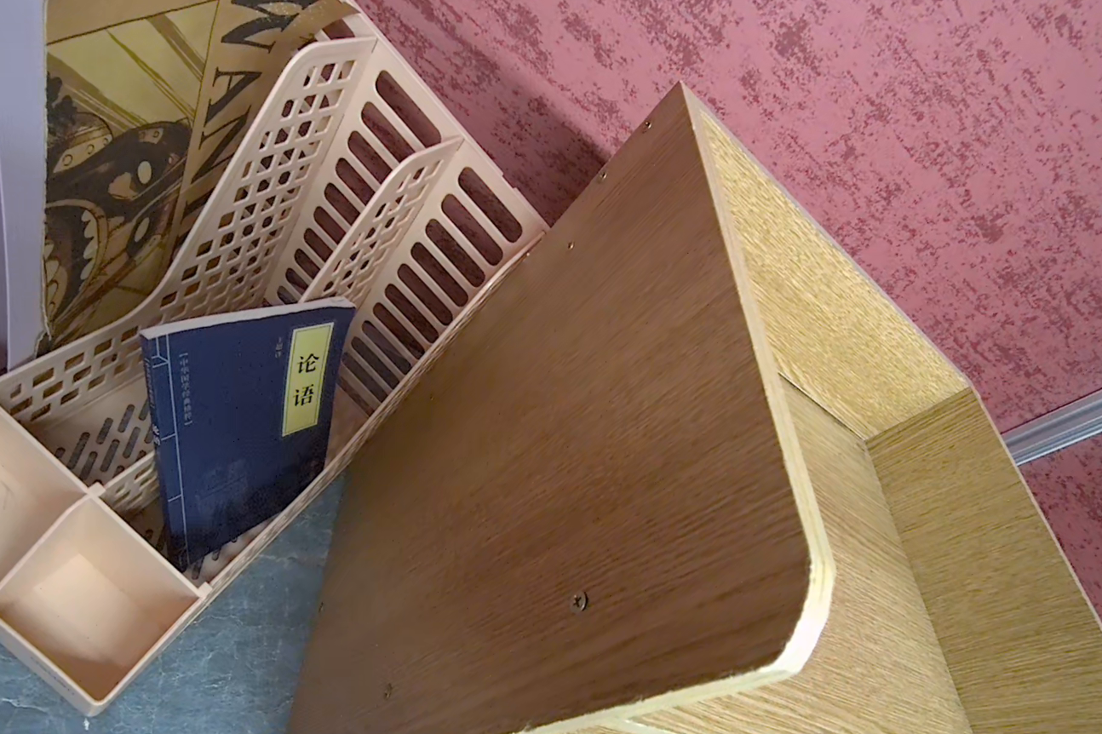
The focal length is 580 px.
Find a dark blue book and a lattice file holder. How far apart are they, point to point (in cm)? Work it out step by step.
Dark blue book: pixel (238, 372), depth ~ 36.3 cm
Lattice file holder: pixel (0, 478), depth ~ 35.2 cm
Gap across the image ~ 15.5 cm
Depth gap = 36.3 - 35.2 = 1.1 cm
Straight-line distance = sqrt(gap across the image**2 + depth gap**2) = sqrt(15.5**2 + 1.1**2) = 15.5 cm
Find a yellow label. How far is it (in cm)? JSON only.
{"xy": [307, 354], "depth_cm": 39.7}
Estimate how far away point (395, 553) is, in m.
0.346
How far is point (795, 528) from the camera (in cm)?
14.5
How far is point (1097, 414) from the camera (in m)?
0.713
